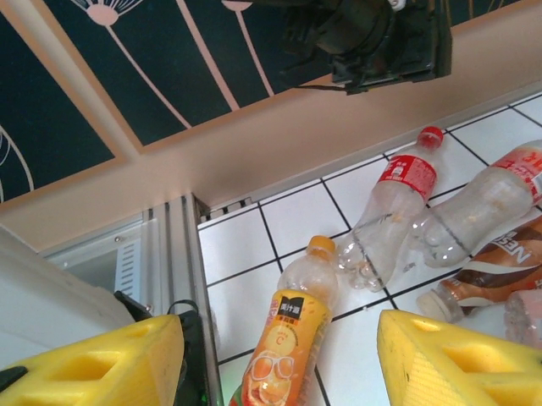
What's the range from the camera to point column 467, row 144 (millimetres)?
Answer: 468 millimeters.
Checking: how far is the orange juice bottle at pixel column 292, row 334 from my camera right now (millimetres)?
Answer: 298 millimeters.
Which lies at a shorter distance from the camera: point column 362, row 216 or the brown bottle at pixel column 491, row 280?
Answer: The brown bottle at pixel column 491, row 280.
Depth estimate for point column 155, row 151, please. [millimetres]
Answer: 487 millimeters.
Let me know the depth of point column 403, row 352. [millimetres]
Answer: 75 millimeters.
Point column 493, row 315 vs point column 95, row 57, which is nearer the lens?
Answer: Point column 493, row 315.
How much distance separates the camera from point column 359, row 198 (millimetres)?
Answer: 456 millimeters.
